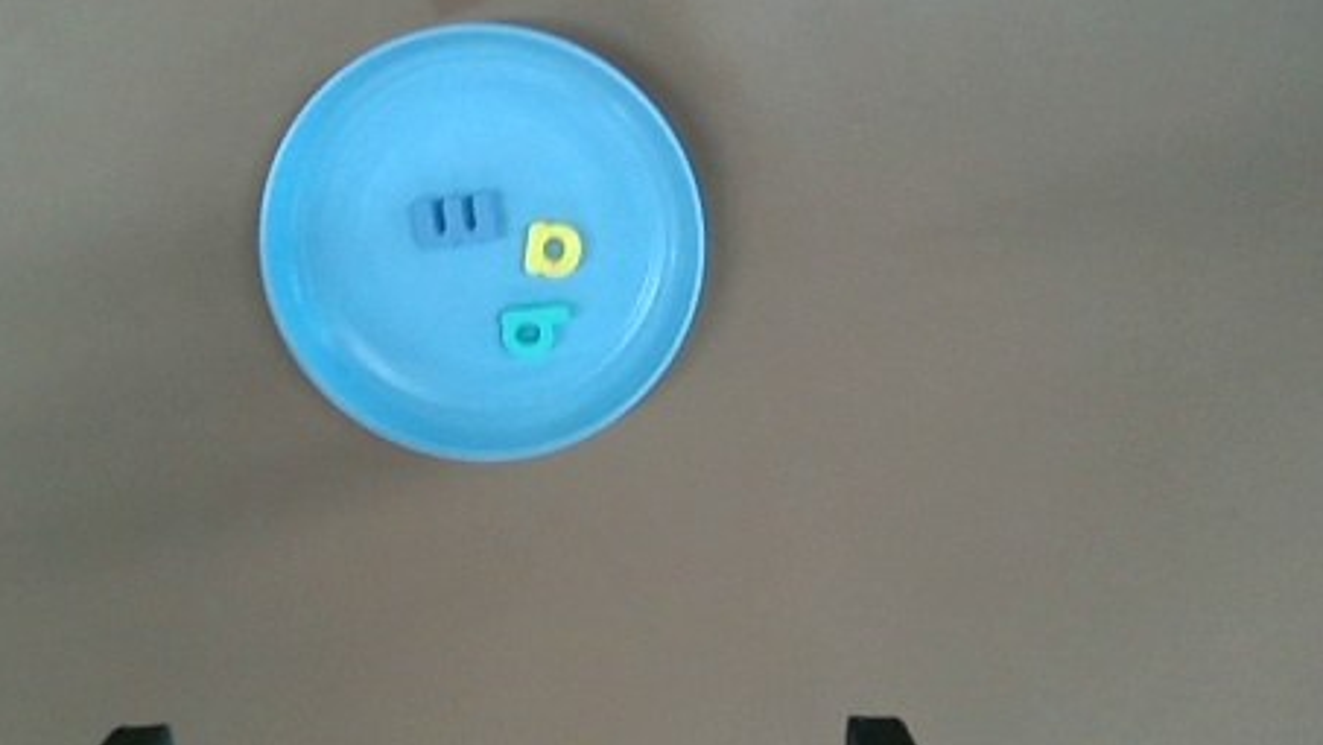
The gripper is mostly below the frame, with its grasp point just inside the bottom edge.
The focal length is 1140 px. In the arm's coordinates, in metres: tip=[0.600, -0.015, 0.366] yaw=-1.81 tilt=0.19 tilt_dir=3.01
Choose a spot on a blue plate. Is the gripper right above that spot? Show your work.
Blue plate: at (483, 241)
Where the gripper would land: (546, 228)
Offset right in the image ≈ -0.028 m
Offset up in the image ≈ -0.006 m
Image right, in the arm's axes = (cos(yaw), sin(yaw)) = (cos(-1.81), sin(-1.81)) = (-0.237, -0.972)
Image up, in the arm's axes = (-sin(yaw), cos(yaw)) = (0.972, -0.237)
Move = offset right · image right + offset up · image up = -0.028 · (-0.237, -0.972) + (-0.006) · (0.972, -0.237) = (0.001, 0.029) m
Target = tip + move = (0.600, -0.015) + (0.001, 0.029) = (0.601, 0.014) m
Distance to move = √(0.001² + 0.029²) = 0.029 m
Lined up (within 0.02 m)? 0.029 ≥ 0.02, so no
